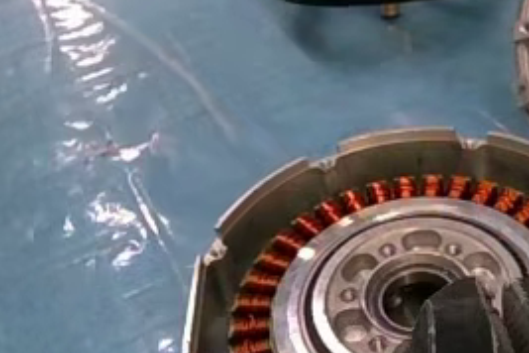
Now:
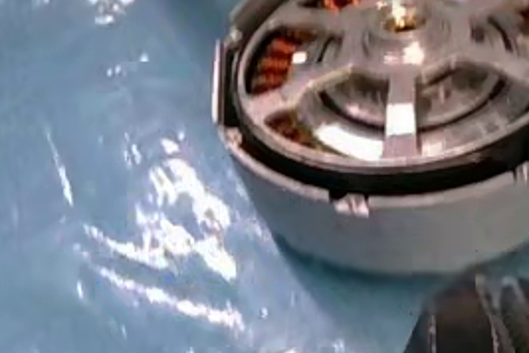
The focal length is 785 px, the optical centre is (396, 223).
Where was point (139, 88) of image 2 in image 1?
[109, 288]
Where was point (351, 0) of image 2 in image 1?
[353, 209]
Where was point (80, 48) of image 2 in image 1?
[49, 229]
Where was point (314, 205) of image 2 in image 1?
out of view
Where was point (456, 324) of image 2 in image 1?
on the gripper
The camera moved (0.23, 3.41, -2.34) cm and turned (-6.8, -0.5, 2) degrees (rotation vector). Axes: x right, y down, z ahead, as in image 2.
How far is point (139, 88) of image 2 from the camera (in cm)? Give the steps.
Same point in image 1: (109, 288)
Lens distortion: small
Corrected for the turn = (109, 288) rotated by (6.8, 0.5, -2) degrees = (119, 204)
Parallax in y = 204 - 88 = 116 px
Pixels from centre = 204 - 223 = -19 px
Depth = (focal length * move down - pixels from centre * move ahead) / parallax = (785 * 3.41 - (-19) * (-2.34)) / 116 = (2676.85 - 44.46) / 116 = 2632.39 / 116 = 22.7 cm
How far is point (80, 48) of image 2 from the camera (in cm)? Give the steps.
Same point in image 1: (49, 229)
Lens distortion: small
Corrected for the turn = (49, 229) rotated by (6.8, 0.5, -2) degrees = (54, 148)
Parallax in y = 148 - 48 = 100 px
Pixels from centre = 148 - 223 = -75 px
Depth = (focal length * move down - pixels from centre * move ahead) / parallax = (785 * 3.41 - (-75) * (-2.34)) / 100 = (2676.85 - 175.5) / 100 = 2501.35 / 100 = 25.0 cm
